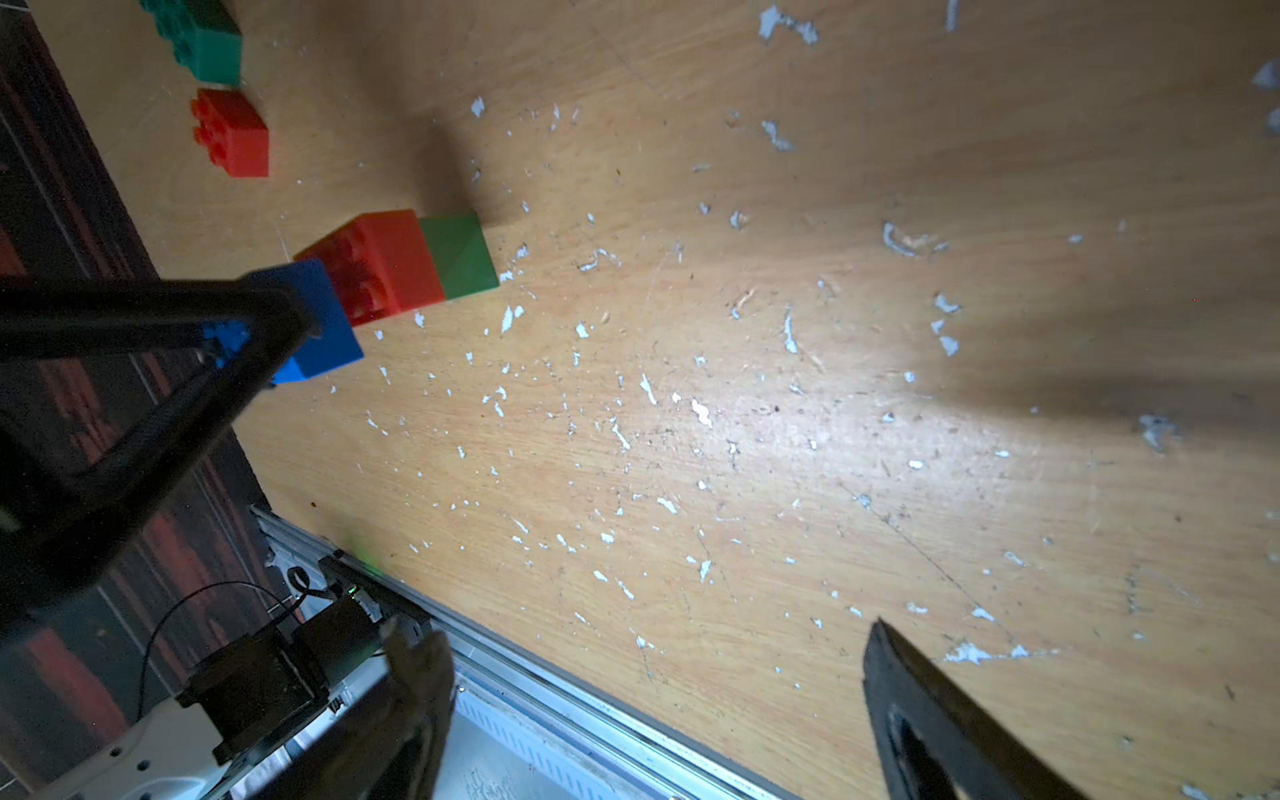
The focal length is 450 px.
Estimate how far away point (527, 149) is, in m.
0.171
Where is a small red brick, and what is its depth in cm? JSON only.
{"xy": [232, 131], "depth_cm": 25.4}
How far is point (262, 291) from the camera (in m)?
0.120
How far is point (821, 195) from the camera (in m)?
0.125
